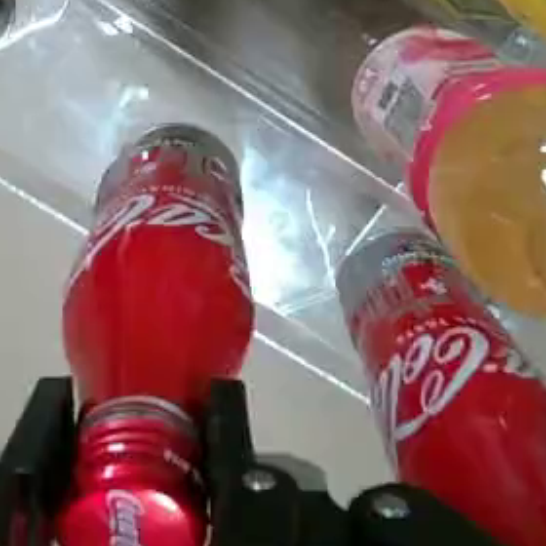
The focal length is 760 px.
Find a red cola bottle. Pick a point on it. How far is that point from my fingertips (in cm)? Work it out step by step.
Where the fingertips would meet: at (142, 418), depth ≈ 15.6 cm
Red cola bottle: at (160, 303), depth ≈ 17.6 cm
Forward = object depth - fingertip depth = 17.6 - 15.6 = 2.0 cm
Right of the fingertips ≈ 0.3 cm
Down from the fingertips ≈ -2.0 cm
Total distance = √(forward² + right² + down²) = √(2.0² + 0.3² + (-2.0)²) = 2.8 cm
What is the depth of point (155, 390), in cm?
15.4
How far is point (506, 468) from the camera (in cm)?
19.0
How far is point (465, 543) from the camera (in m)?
0.09
